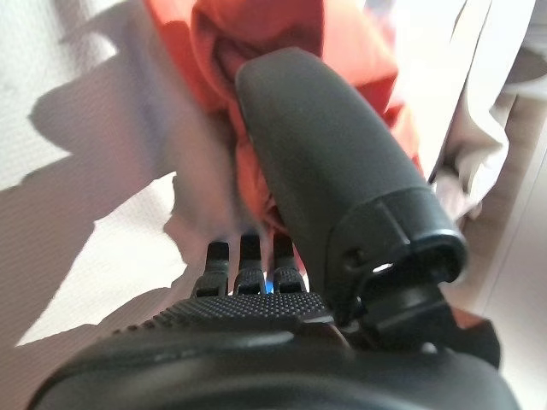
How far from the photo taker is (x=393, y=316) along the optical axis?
0.171 ft

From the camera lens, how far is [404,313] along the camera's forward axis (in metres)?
0.052

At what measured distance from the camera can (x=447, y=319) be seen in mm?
52

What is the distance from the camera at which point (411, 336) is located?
5.1cm
